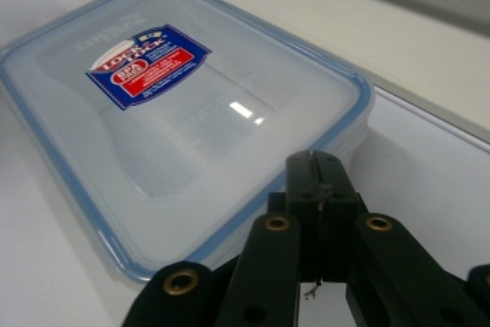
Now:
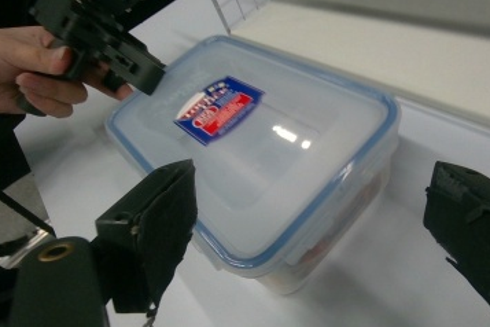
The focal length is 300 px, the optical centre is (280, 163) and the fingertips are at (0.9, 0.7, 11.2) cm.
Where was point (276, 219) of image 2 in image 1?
[208, 215]
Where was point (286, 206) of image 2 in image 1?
[223, 199]
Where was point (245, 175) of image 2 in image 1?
[169, 154]
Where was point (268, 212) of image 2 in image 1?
[197, 204]
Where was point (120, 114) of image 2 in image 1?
[14, 54]
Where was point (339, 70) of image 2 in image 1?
[307, 42]
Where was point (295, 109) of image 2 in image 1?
[247, 77]
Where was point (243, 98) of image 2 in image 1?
[182, 54]
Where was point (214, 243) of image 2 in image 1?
[114, 246]
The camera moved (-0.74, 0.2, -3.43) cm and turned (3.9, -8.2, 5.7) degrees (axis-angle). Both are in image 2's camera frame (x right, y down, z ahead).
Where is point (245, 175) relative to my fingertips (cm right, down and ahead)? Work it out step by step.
Match in image 1: (169, 154)
Lens distortion: small
With the camera's turn undone = (169, 154) rotated by (-3.9, 8.2, -5.7) degrees = (216, 183)
Disparity in x = 216 - 245 = -29 px
Pixels from centre = 216 - 280 = -64 px
Depth = (focal length · move right - pixels from centre · move ahead) / disparity = (300 · (-0.74) - (-64) · (-3.43)) / (-29) = (-222 - 219.52) / (-29) = -441.52 / (-29) = 15.2 cm
Right of the camera = (x - centre x) · depth / focal length = (245 - 280) · 15.2 / 300 = -1.8 cm
Down from the camera = (y - centre y) · depth / focal length = (175 - 163) · 15.2 / 300 = 0.6 cm
Offset = (right, down, depth) - fingertips = (-1.8, 0.6, 15.2) - (0.9, 0.7, 11.2) = (-2.7, -0.1, 4.0) cm
Between the fingers? no
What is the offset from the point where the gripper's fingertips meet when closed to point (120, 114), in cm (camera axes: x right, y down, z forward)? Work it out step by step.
Match in image 1: (14, 54)
Lens distortion: small
With the camera's turn undone = (14, 54) rotated by (-3.9, 8.2, -5.7) degrees = (79, 108)
Disparity in x = 79 - 120 = -41 px
Pixels from centre = 79 - 280 = -201 px
Depth = (focal length · move right - pixels from centre · move ahead) / disparity = (300 · (-0.74) - (-201) · (-3.43)) / (-41) = (-222 - 689.43) / (-41) = -911.43 / (-41) = 22.2 cm
Right of the camera ≈ -12.0 cm
Down from the camera ≈ -3.6 cm
Offset = (right, down, depth) - fingertips = (-12.0, -3.6, 22.2) - (0.9, 0.7, 11.2) = (-12.9, -4.3, 11.0) cm
Between the fingers? no
